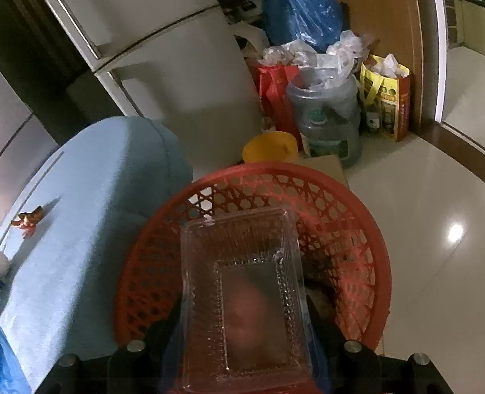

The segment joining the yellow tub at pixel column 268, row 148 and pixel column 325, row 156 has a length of 0.488 m.
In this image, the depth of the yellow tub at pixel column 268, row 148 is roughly 0.887 m.
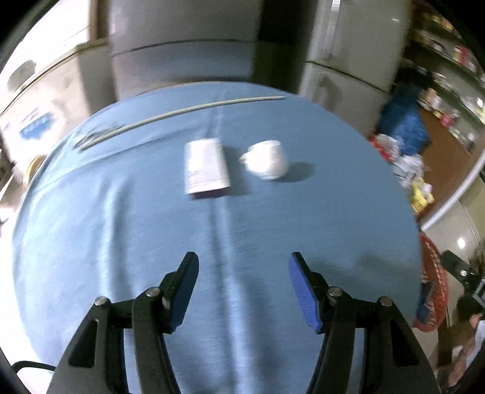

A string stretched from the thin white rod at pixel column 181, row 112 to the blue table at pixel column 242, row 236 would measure 0.334 m.
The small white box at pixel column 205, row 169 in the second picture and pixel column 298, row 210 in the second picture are 0.130 m apart.
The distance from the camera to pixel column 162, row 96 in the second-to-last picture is 0.816 m.
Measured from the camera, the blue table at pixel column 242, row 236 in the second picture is 0.201 m away.
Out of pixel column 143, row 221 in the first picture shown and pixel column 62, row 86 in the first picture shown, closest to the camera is pixel column 143, row 221 in the first picture shown.
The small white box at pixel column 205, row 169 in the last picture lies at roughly 0.236 m from the camera.
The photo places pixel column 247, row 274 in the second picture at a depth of 0.175 m.
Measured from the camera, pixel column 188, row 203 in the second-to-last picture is 0.267 m away.
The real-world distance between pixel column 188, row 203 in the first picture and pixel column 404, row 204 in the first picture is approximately 0.802 m.
